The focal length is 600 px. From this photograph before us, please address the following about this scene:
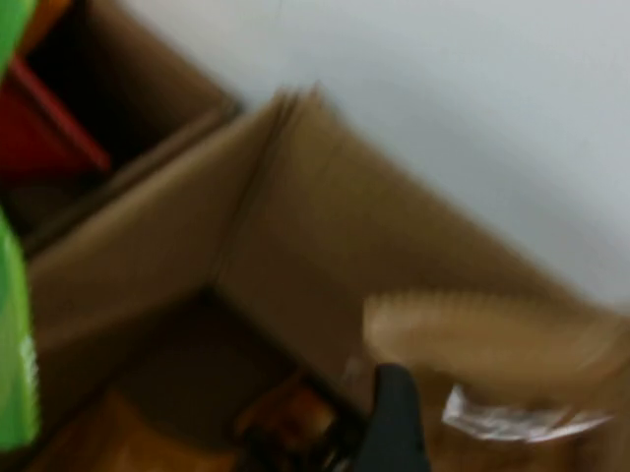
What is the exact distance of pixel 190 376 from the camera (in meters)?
0.35

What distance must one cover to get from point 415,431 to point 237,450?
0.880ft

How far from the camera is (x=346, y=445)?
0.36 m

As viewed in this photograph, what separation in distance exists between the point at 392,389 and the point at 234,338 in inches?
10.90

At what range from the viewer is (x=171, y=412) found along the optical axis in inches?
13.26

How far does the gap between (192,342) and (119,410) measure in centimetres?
5.6

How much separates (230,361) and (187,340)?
1.14 inches

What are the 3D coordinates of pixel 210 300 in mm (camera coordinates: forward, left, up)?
(379, 65, -33)

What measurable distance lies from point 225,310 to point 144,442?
0.09 metres

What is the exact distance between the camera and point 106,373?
323 millimetres

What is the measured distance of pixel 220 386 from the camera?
1.157ft

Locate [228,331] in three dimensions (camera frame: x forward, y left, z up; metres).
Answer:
(0.372, 0.052, -0.052)

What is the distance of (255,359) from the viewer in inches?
14.51

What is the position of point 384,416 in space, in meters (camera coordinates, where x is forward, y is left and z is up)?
(0.094, -0.011, -0.026)

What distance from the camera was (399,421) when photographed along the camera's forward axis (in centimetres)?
9.3

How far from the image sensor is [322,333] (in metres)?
0.35

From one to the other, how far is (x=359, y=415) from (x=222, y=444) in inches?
3.33

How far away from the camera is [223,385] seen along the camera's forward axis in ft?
1.16
